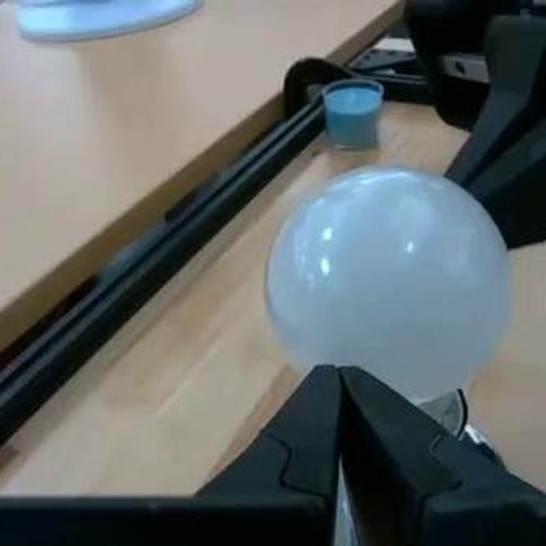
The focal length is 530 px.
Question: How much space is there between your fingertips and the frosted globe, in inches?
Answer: 1.0 inches

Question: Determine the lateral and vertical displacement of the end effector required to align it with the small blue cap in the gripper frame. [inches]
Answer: right: 1.6 inches, then up: 2.0 inches

